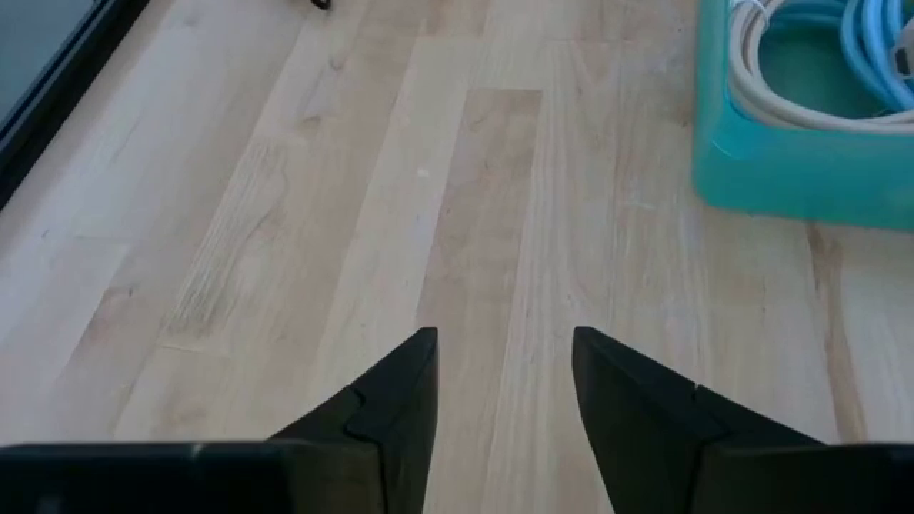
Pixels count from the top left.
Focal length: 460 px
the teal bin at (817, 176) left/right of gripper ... right
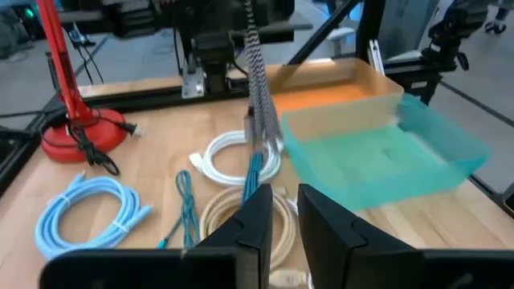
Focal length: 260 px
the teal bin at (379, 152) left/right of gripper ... right
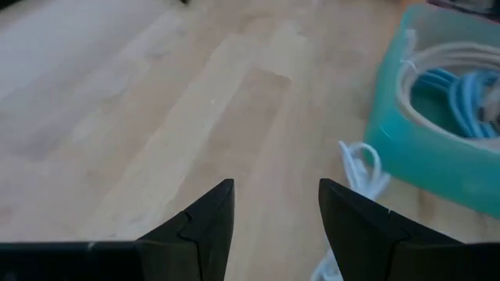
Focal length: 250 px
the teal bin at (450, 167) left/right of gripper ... right
